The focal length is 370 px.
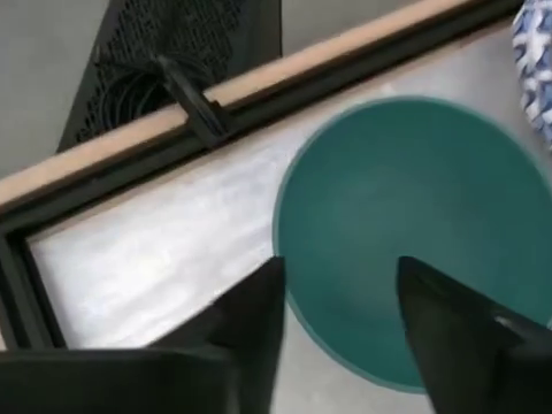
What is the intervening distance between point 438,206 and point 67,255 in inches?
9.77

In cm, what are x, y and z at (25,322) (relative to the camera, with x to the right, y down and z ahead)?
(-14.7, 6.8, 23.0)

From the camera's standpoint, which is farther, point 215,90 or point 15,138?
point 15,138

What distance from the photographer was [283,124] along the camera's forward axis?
0.281m

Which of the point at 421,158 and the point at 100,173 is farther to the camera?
the point at 100,173

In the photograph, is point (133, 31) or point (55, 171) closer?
point (55, 171)

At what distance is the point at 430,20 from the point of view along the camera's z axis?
0.938 ft

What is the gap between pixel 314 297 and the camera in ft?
0.757

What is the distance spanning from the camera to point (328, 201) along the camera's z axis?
0.781 feet

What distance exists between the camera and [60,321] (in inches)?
10.01

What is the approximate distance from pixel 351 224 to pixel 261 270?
0.516ft

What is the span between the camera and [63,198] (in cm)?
24.9

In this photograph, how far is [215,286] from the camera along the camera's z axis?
0.843 feet

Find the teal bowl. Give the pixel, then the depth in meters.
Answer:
[424, 224], 0.229 meters

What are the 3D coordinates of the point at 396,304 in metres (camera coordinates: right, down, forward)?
(0.078, 0.062, 0.233)

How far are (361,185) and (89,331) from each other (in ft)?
0.661

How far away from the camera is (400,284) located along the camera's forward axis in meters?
0.098

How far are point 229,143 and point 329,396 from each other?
0.611 feet
